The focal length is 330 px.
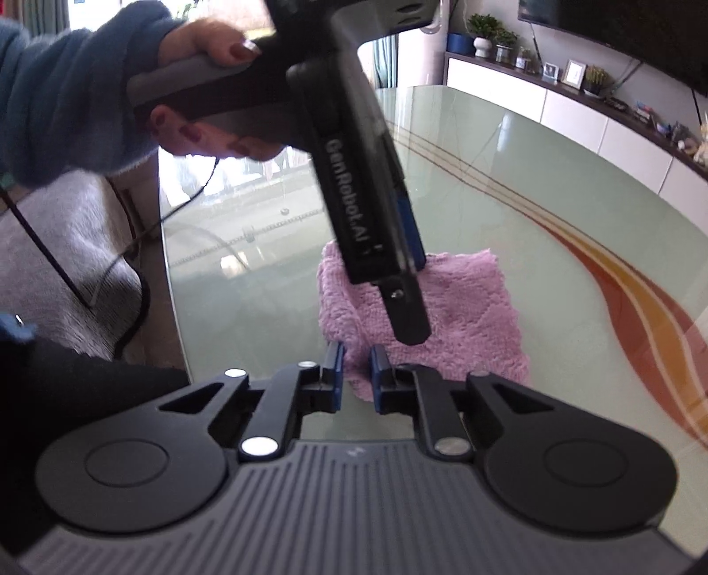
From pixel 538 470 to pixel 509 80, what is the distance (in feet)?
7.150

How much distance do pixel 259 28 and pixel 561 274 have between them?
399.4 cm

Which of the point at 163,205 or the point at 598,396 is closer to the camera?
the point at 598,396

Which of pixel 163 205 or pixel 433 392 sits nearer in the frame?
pixel 433 392

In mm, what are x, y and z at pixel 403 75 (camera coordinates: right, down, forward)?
(353, -1556, 2189)

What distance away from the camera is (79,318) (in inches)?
14.75

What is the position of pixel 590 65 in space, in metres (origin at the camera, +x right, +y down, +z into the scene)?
(1.420, -1.286, 1.308)

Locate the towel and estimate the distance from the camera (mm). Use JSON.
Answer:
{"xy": [465, 319], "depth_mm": 182}

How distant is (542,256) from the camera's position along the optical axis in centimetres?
28.9

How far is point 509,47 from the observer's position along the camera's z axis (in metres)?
1.701

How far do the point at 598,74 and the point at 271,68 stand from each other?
2.155 meters

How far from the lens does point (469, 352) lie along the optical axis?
0.166 meters

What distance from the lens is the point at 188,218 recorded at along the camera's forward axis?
1.098 ft

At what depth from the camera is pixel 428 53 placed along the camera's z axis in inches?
77.61

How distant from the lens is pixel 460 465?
0.050 m

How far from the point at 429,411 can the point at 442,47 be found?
2.632 m

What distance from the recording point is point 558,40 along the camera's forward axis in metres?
1.400
